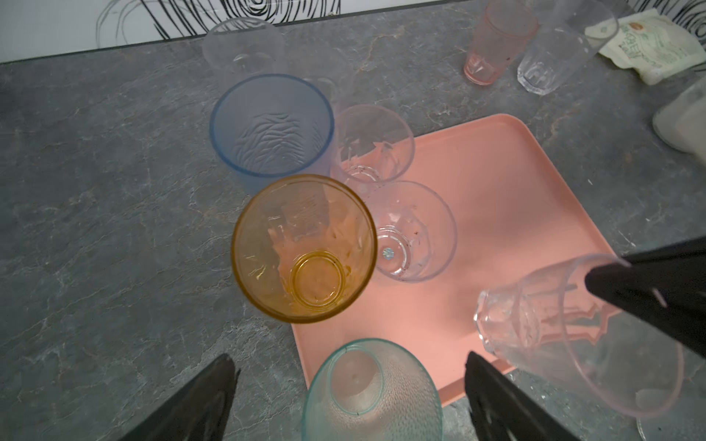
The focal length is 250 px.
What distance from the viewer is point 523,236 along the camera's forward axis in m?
0.310

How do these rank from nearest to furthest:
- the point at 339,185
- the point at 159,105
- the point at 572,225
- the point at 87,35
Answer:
the point at 339,185 < the point at 572,225 < the point at 159,105 < the point at 87,35

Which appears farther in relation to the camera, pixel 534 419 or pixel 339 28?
pixel 339 28

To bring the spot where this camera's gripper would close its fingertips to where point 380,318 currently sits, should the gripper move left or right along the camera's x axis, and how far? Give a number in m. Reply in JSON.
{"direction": "right", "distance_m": 0.032}

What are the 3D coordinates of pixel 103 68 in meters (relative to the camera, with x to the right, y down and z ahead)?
(-0.357, -0.210, 0.356)

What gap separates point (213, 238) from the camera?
0.284 meters

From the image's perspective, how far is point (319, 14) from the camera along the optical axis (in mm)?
456

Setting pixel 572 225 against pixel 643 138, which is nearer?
pixel 572 225

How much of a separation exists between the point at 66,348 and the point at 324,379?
0.279 meters

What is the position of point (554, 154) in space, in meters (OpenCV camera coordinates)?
(0.297, -0.096, 0.361)

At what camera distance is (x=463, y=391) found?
24.2 centimetres

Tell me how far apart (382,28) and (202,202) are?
1.297ft

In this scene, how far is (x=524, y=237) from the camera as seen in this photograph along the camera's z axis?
30.9cm

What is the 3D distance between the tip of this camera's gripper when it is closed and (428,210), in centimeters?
16.8

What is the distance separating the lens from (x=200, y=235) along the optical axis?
0.285 m

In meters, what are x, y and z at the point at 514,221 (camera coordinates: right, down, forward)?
(0.209, -0.004, 0.316)

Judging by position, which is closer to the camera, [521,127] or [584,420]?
[584,420]

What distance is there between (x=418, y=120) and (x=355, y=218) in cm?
26.2

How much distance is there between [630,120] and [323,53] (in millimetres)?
500

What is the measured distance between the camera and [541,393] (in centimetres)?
25.4

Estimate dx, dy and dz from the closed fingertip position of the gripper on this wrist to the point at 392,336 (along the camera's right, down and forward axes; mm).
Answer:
(44, 59, 166)

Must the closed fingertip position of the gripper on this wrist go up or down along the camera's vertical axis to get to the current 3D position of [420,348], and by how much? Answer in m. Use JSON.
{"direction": "down", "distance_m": 0.070}

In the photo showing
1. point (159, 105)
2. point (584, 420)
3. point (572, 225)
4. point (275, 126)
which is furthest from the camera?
point (159, 105)

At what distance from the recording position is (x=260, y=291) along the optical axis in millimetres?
143

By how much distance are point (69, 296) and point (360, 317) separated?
30.1 centimetres

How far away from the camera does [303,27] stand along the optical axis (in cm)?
41.5

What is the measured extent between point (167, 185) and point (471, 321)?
38.6 cm
